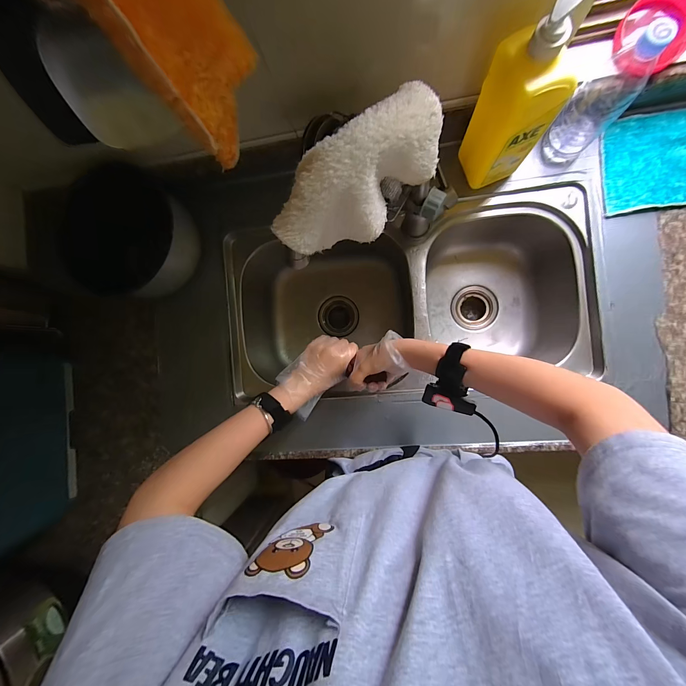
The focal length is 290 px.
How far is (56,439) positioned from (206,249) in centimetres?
55.6

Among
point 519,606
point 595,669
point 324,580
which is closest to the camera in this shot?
point 595,669

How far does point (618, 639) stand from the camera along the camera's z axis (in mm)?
142

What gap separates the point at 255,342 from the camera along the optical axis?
2.280 feet

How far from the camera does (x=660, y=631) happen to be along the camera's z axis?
148 mm

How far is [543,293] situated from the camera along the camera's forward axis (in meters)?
0.701

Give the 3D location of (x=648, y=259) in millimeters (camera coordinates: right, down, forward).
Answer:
(534, -145, 515)

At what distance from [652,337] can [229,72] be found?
723 millimetres

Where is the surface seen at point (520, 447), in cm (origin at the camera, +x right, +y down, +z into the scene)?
(32.7, 19.2, 54.3)

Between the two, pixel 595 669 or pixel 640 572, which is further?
pixel 640 572

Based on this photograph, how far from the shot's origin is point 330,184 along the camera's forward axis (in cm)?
24.5

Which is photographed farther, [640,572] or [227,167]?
[227,167]

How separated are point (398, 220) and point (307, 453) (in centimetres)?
50.4

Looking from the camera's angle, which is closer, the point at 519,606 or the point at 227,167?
the point at 519,606

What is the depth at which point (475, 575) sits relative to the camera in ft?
0.635

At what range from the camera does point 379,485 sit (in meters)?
0.349

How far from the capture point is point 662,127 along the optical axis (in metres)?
0.503

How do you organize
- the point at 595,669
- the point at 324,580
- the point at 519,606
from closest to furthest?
the point at 595,669 → the point at 519,606 → the point at 324,580

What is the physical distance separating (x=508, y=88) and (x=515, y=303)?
0.474 meters

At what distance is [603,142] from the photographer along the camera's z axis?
51.7 cm

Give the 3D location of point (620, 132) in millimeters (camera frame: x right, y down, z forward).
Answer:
(486, -368, 515)

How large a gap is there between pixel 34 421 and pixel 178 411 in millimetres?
295

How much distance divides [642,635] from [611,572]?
5.0cm
